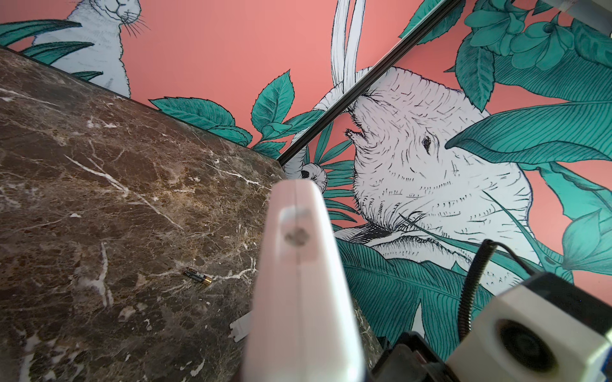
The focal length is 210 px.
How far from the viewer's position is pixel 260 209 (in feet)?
1.879

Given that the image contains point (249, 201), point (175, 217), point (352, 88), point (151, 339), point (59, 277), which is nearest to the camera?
point (151, 339)

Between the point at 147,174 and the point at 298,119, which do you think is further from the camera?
the point at 298,119

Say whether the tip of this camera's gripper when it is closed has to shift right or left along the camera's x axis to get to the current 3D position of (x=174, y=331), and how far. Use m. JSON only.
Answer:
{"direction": "left", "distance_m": 0.045}

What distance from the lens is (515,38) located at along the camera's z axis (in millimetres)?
636

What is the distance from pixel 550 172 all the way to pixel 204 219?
87.1 cm

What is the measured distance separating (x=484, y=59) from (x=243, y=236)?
2.846 ft

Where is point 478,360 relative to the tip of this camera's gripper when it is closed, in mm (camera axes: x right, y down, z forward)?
(94, 35, 17)

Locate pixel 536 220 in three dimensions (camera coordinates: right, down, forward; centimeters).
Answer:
(64.0, 9.1, 57.7)

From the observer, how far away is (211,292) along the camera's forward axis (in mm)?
327

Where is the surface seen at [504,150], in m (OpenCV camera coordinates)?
(0.596, -0.092, 0.622)

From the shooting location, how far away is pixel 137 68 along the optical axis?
434 mm

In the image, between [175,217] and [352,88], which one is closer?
[175,217]

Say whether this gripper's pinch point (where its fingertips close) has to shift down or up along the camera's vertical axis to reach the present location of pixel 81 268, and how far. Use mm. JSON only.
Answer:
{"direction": "down", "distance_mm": 33}

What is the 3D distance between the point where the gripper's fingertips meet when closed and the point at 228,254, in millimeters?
337

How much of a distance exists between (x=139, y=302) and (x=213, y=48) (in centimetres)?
47.8

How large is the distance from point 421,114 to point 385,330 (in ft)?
2.289

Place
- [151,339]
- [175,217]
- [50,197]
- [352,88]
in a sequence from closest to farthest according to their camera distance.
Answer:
[151,339]
[50,197]
[175,217]
[352,88]

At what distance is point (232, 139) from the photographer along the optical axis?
0.725 metres

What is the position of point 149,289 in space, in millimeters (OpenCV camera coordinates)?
(-186, 122, 266)

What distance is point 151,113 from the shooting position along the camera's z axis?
1.502 feet

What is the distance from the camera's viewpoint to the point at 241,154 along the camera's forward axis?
0.676m

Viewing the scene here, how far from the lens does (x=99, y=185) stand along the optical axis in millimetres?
290

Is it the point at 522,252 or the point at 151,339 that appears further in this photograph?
the point at 522,252

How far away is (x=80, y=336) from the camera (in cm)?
19.9

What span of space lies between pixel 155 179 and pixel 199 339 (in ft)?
0.800

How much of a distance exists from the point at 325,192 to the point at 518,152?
591 millimetres
